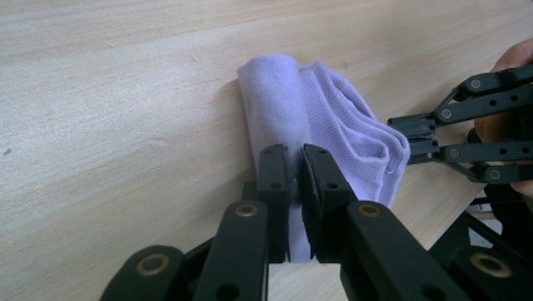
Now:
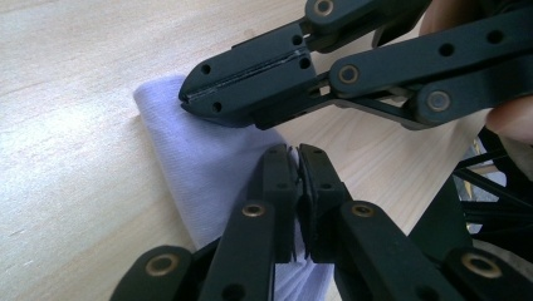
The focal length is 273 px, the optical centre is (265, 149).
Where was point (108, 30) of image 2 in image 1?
[252, 49]
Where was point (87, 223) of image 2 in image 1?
[222, 183]
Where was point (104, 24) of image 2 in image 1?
[250, 45]
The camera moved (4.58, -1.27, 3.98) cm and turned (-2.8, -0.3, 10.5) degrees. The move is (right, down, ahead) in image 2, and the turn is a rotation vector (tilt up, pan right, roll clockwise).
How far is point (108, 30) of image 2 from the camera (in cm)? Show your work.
Match in image 1: (252, 49)
Lens distortion: small
Without the rotation = (252, 49) rotated by (2.8, 0.3, -10.5) degrees = (234, 38)
Shift in x = 234 − 108 = 126 px
Pixels from centre = 234 − 265 = -31 px
Depth = (focal length × move right − pixels from centre × move ahead) ÷ shift = (273 × 4.58 − (-31) × 3.98) ÷ 126 = (1250.34 − (-123.38)) ÷ 126 = 1373.72 ÷ 126 = 10.9 cm
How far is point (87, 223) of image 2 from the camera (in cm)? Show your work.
Match in image 1: (222, 183)
Lens distortion: small
Without the rotation = (222, 183) rotated by (2.8, 0.3, -10.5) degrees = (229, 177)
Shift in x = 229 − 87 = 142 px
Pixels from centre = 229 − 265 = -36 px
Depth = (focal length × move right − pixels from centre × move ahead) ÷ shift = (273 × 4.58 − (-36) × 3.98) ÷ 142 = (1250.34 − (-143.28)) ÷ 142 = 1393.62 ÷ 142 = 9.8 cm
